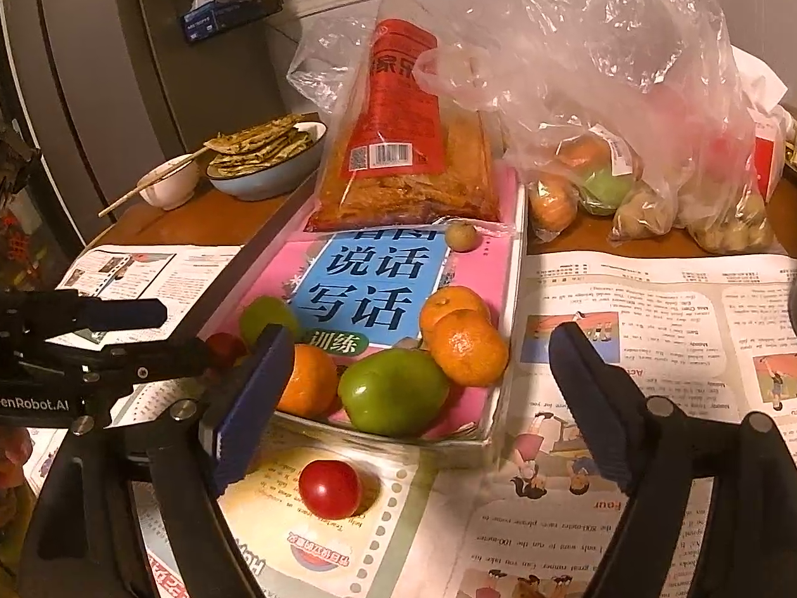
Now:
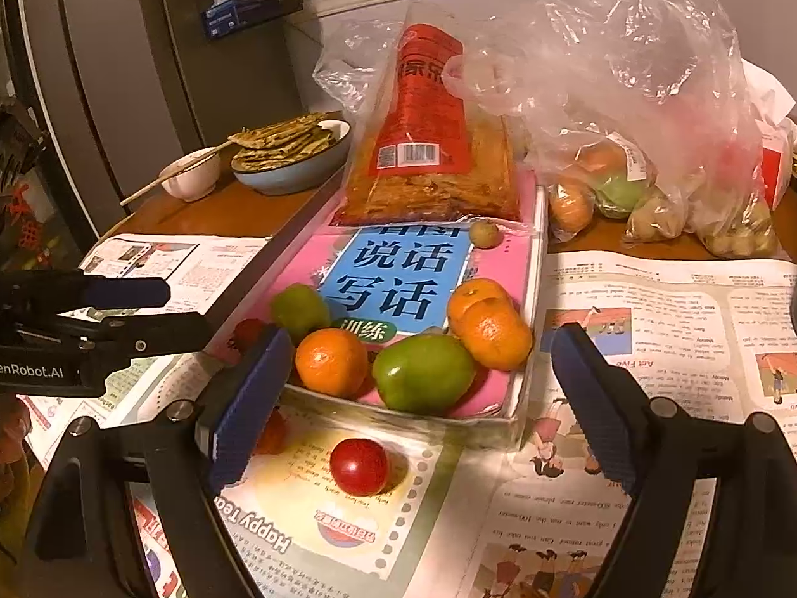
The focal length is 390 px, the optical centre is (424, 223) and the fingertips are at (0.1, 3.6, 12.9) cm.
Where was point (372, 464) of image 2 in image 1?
[342, 486]
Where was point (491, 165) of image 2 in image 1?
[468, 164]
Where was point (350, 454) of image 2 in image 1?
[320, 476]
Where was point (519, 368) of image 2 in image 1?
[496, 383]
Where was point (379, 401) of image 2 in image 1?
[347, 421]
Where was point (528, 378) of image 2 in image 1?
[505, 394]
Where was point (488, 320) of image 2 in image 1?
[458, 335]
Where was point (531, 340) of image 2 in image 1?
[507, 354]
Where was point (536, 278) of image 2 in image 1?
[516, 282]
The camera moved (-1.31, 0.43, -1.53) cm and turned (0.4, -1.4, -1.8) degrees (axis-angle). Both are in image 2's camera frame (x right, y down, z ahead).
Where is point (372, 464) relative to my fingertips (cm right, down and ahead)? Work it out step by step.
Same point in image 1: (342, 486)
Lens distortion: too large to triangulate
Depth by eye ≈ 15.9 cm
Right of the camera ≈ -2.5 cm
Down from the camera ≈ 11.5 cm
From the fingertips = (right, down, depth) - fingertips = (-2.5, 11.5, 15.9) - (0.1, 3.6, 12.9) = (-2.6, 7.9, 3.0) cm
Between the fingers? no
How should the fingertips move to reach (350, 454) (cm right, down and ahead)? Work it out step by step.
Same point in image 1: (320, 476)
Lens distortion: too large to triangulate
Depth by eye ≈ 16.4 cm
Right of the camera ≈ -3.6 cm
Down from the camera ≈ 11.3 cm
From the fingertips = (right, down, depth) - fingertips = (-3.6, 11.3, 16.4) - (0.1, 3.6, 12.9) = (-3.7, 7.7, 3.5) cm
Between the fingers? no
